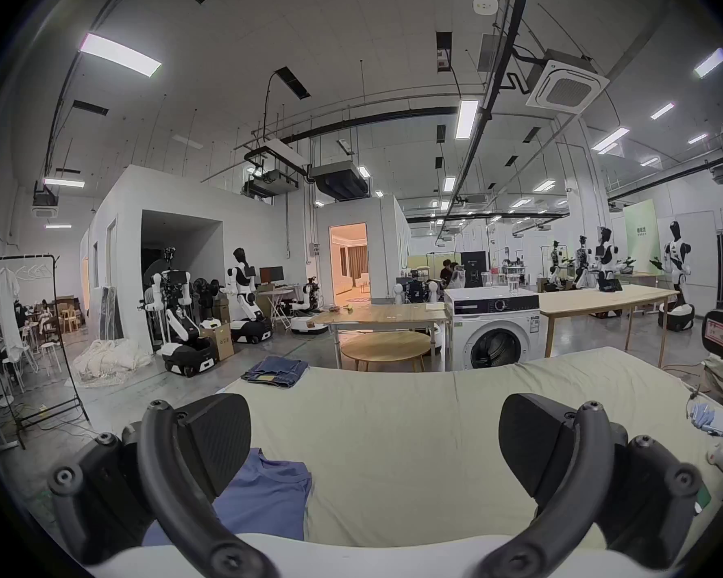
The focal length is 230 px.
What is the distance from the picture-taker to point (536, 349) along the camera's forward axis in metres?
1.191

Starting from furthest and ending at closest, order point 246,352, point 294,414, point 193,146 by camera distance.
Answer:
point 193,146 → point 246,352 → point 294,414

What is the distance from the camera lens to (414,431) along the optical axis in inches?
23.35

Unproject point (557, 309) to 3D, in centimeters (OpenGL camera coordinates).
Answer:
(123.9, -13.8, -112.1)

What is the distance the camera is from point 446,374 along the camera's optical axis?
963mm

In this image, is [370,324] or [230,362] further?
[230,362]

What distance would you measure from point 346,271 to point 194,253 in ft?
14.513

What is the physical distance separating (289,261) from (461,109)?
5.393 metres

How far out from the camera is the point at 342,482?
1.368 ft

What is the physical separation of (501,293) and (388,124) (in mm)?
6335

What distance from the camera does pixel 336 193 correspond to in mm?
5722

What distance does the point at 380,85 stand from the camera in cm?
375.8

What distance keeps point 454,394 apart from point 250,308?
348.0 cm

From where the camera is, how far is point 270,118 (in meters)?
4.699

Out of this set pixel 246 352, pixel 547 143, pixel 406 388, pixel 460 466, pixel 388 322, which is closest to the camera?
pixel 460 466

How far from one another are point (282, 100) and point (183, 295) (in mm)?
4866

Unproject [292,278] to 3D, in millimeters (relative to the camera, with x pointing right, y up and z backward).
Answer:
(-1898, 296, -6203)

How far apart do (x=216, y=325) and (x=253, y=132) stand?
13.322 ft

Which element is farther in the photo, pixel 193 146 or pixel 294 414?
pixel 193 146

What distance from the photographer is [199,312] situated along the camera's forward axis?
398.1cm

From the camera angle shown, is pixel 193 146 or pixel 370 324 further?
pixel 193 146

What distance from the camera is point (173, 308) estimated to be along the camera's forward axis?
2.247m

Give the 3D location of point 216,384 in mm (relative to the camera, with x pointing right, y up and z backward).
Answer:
(-1507, -990, -1988)
